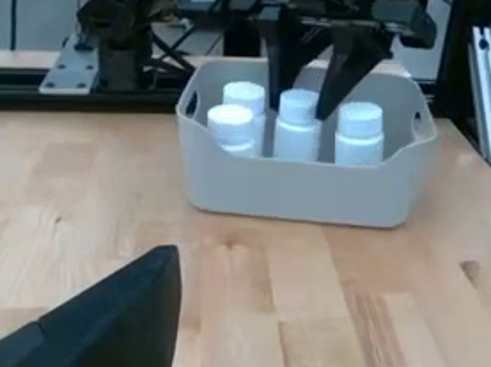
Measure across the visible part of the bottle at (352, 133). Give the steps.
Physical size ≈ 3.6 cm
Edges: (335, 133), (381, 133)
Apparent size = 381 − 335 = 46 px
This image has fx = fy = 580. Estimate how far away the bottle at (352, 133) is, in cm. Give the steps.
Distance from the camera = focal length × physical size ÷ apparent size = 580 × 3.6 ÷ 46 = 45.4 cm
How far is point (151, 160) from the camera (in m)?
0.513
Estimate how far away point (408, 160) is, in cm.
41.5
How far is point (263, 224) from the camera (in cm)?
44.1
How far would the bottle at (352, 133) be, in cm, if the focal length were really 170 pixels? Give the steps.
Distance from the camera = focal length × physical size ÷ apparent size = 170 × 3.6 ÷ 46 = 13.3 cm
